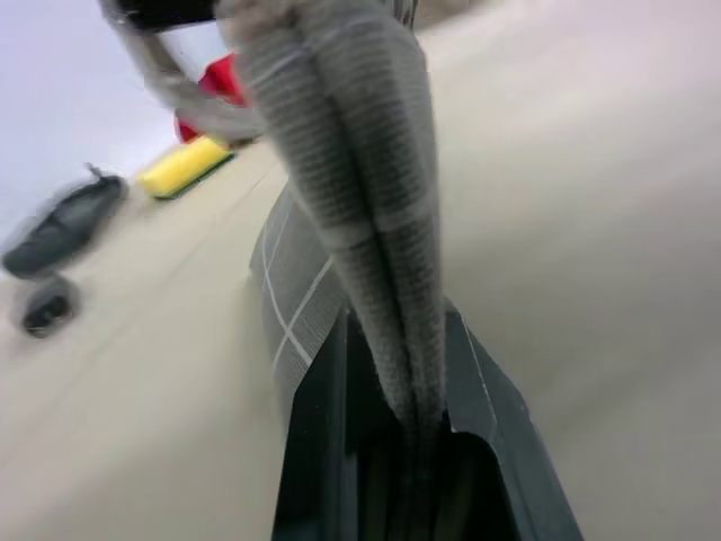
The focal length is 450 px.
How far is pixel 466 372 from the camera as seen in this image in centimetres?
6.7

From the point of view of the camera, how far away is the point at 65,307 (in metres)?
0.335

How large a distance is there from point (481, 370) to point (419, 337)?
16 millimetres

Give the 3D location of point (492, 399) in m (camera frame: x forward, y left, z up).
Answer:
(0.063, -0.019, -0.018)

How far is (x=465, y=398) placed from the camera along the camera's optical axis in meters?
0.062

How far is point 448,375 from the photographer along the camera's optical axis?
0.065 meters

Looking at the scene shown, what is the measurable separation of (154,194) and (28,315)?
215 mm

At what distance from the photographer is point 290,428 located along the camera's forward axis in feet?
0.204

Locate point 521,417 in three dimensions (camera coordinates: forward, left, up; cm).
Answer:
(6.2, -2.3, -2.0)

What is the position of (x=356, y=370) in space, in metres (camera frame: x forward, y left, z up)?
(0.066, 0.001, -0.014)

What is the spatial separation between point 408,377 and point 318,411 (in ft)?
0.043

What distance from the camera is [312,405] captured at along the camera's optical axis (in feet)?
0.206

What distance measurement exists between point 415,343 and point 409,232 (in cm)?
1.4

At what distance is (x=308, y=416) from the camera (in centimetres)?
6.1

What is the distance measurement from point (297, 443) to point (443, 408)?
2.0 centimetres

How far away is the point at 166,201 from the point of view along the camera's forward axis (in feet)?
1.651

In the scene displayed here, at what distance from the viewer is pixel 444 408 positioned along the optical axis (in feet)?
0.201
